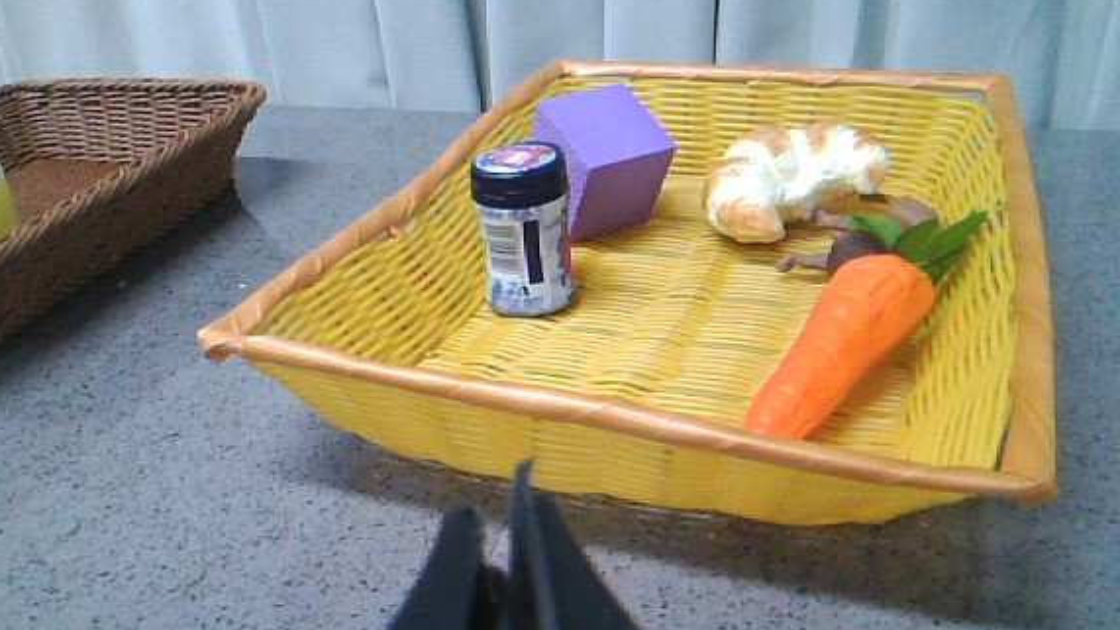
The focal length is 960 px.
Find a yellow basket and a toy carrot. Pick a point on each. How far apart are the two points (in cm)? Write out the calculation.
Yellow basket: pixel (399, 311), depth ≈ 46.3 cm
Toy carrot: pixel (887, 267), depth ≈ 40.6 cm
Difference across the image ≈ 21.0 cm
Depth difference = 46.3 − 40.6 = 5.7 cm
Straight-line distance = √(difference across the image² + depth difference²) = √(21.0² + 5.7²) = 21.8 cm
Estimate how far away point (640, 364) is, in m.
0.45
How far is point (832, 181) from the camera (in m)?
0.52
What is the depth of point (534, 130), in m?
0.56
